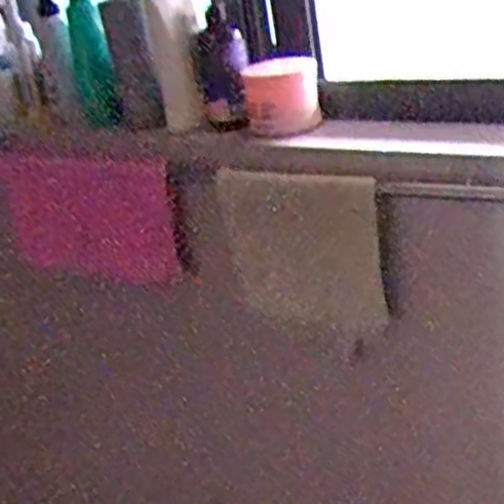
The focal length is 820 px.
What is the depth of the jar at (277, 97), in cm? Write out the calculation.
Opposite edges: (281, 57), (281, 137)
Physical size ≈ 11.4 cm
Size in the image = 137 − 57 = 80 px
Depth = focal length × physical size / size in the image = 820 × 11.4 / 80 = 116.8 cm
